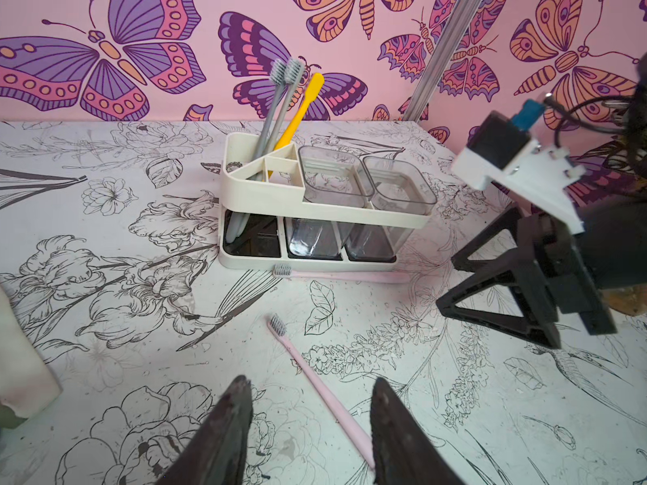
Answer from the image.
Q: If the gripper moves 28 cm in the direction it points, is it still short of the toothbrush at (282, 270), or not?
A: No.
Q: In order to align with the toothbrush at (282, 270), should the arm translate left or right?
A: My answer: left.
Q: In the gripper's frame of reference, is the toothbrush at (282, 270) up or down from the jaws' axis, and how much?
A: It's 8.5 cm down in the gripper's frame.
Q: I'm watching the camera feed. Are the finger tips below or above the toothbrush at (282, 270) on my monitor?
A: In the picture, the finger tips are below the toothbrush at (282, 270).
